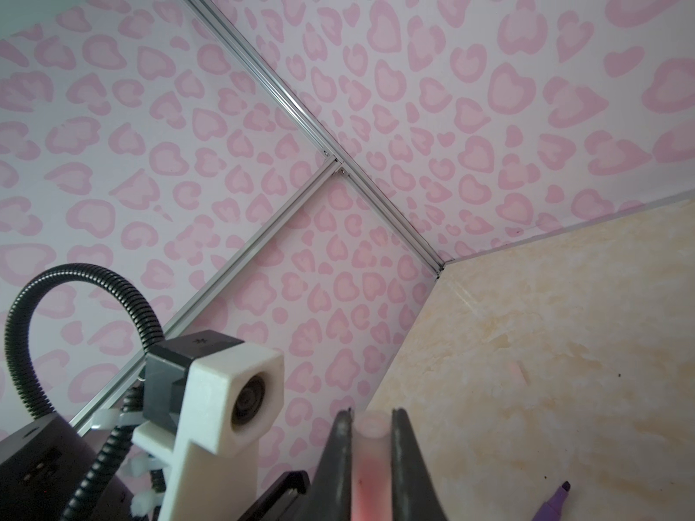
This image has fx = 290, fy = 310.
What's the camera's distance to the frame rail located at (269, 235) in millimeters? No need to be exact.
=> 662
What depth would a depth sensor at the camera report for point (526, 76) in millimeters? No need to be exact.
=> 410
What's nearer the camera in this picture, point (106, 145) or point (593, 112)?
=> point (593, 112)
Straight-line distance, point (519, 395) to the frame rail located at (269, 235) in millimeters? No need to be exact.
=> 539
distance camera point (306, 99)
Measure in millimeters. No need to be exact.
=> 731
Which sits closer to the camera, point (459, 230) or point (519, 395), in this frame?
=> point (519, 395)
